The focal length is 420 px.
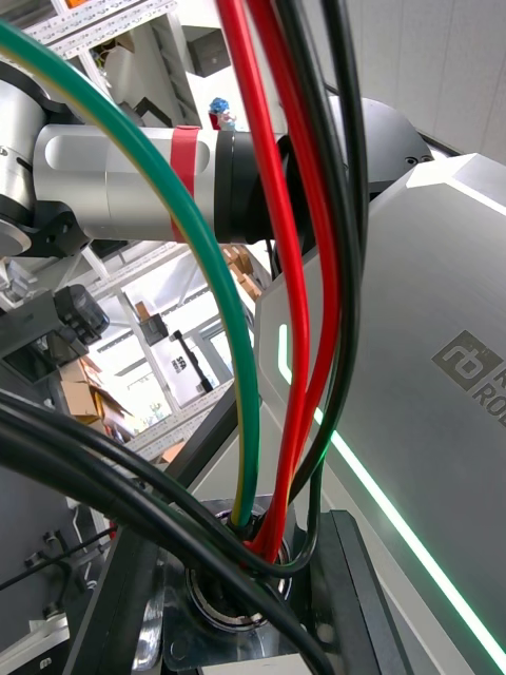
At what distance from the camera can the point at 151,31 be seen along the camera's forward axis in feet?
8.078

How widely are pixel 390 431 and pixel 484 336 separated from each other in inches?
1.84

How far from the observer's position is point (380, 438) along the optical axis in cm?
15.0

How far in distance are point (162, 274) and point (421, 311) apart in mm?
3236

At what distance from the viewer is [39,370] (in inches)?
111.76

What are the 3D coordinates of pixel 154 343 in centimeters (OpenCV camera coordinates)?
(-80.4, 6.2, 350.8)

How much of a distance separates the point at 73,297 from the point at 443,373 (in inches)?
113.88

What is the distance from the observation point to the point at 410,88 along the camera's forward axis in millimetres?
2608

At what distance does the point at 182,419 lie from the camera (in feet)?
10.915

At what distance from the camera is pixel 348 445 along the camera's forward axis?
156 mm

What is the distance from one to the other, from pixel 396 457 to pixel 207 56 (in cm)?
266.3

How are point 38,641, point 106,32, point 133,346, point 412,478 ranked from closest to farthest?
point 412,478 < point 38,641 < point 106,32 < point 133,346

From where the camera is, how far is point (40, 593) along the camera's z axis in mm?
2567

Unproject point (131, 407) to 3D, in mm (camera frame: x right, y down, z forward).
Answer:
(-1053, 639, 3684)

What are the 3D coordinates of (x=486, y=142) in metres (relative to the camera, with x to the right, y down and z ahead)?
(1.344, -1.097, 2.320)

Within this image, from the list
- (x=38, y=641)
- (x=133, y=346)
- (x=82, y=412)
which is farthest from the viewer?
(x=133, y=346)

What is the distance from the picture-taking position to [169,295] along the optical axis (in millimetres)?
3427

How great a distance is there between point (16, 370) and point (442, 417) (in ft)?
9.693

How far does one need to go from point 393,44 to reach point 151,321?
2547mm

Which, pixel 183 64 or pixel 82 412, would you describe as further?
pixel 82 412

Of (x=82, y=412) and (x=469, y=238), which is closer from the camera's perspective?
(x=469, y=238)

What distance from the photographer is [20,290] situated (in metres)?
2.854

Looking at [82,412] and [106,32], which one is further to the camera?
[82,412]
